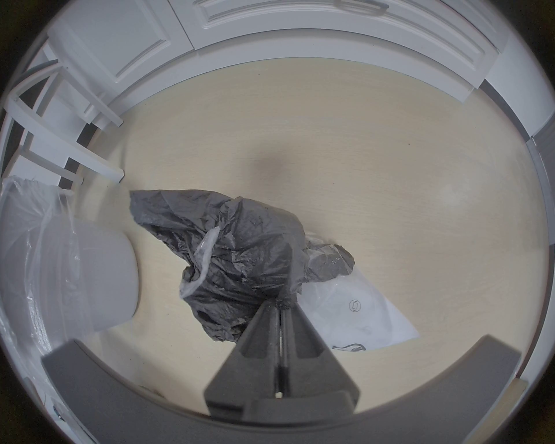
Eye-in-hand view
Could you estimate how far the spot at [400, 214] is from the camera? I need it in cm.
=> 15.5 centimeters from the camera.
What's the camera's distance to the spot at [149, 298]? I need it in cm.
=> Roughly 18.1 centimeters.
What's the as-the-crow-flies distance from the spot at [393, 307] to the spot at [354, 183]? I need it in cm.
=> Looks like 15.7 centimeters.
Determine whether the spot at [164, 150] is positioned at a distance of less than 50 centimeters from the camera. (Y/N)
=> Y.
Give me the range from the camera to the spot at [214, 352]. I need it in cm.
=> Depth: 14.8 centimeters.
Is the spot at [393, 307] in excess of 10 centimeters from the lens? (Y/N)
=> Y.
